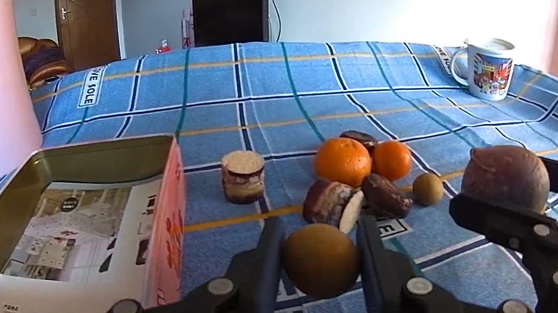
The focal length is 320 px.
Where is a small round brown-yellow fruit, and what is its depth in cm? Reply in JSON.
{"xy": [322, 267], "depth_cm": 9.9}
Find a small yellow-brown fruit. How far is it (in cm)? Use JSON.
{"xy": [427, 189], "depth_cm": 23.7}
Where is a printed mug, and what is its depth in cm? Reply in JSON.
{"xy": [489, 74], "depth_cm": 47.4}
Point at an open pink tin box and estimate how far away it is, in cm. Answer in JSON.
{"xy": [68, 232], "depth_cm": 18.2}
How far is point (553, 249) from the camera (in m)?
0.093
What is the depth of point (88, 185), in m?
0.231
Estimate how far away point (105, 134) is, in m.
0.328
